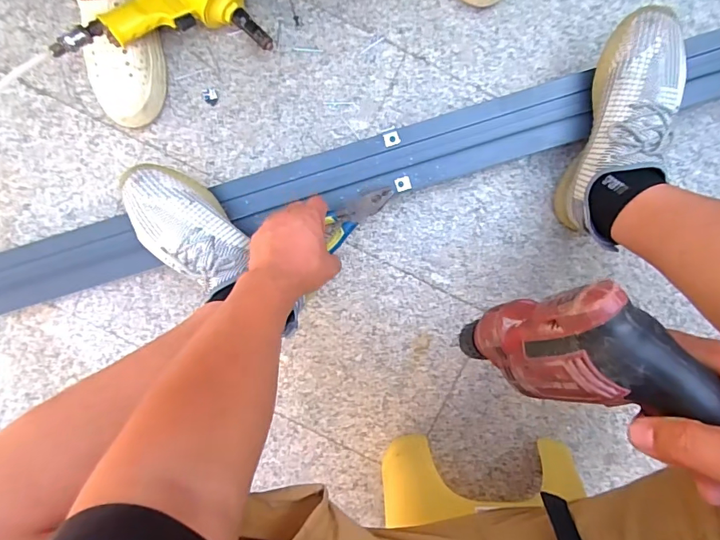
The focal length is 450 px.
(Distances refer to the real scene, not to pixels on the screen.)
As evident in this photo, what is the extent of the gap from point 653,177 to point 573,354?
34.9cm

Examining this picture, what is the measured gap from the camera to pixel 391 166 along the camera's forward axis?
639 mm

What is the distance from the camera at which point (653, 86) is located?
0.517 meters

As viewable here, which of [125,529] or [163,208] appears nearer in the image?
[125,529]

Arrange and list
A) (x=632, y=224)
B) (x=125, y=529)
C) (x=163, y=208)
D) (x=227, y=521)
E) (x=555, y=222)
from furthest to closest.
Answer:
1. (x=555, y=222)
2. (x=163, y=208)
3. (x=632, y=224)
4. (x=227, y=521)
5. (x=125, y=529)

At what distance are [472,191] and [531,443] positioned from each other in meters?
0.414

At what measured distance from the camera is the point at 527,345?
32.6 cm

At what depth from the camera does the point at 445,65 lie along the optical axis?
0.674 m

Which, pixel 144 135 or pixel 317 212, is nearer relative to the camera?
pixel 317 212

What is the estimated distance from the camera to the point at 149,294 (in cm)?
75.5

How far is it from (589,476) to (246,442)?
62.6 cm

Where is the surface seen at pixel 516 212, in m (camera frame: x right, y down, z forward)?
(0.243, -0.088, 0.677)

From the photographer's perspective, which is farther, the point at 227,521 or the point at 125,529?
the point at 227,521

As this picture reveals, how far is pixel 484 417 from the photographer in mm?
708

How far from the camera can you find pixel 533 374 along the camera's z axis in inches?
12.91

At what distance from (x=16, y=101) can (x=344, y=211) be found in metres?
0.558

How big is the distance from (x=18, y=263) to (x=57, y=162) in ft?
0.545

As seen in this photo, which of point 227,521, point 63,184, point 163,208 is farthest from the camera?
point 63,184

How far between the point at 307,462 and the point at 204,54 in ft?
2.174

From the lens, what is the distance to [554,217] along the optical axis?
669 millimetres

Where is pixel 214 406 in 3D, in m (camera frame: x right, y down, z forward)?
(-0.096, 0.092, 0.314)

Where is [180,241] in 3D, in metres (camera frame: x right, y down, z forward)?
(-0.226, -0.037, 0.603)

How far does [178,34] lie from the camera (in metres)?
0.715
